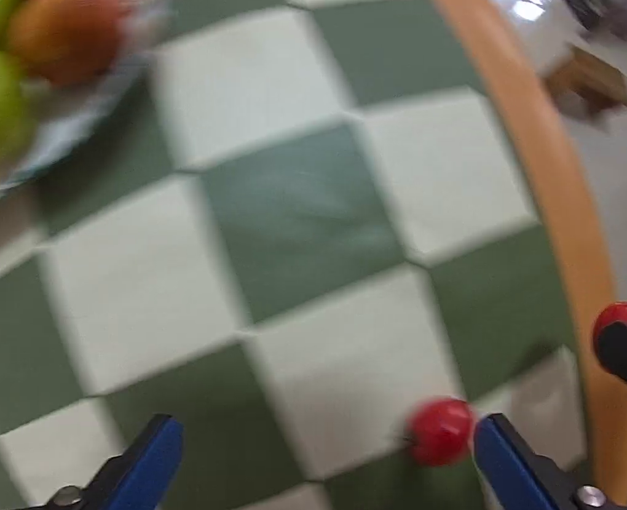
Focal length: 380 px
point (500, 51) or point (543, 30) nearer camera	point (500, 51)
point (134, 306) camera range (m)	0.157
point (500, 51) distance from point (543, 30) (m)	1.465
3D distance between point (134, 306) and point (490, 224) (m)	0.178
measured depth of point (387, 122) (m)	0.178
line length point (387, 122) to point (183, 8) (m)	0.135
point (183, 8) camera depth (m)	0.174
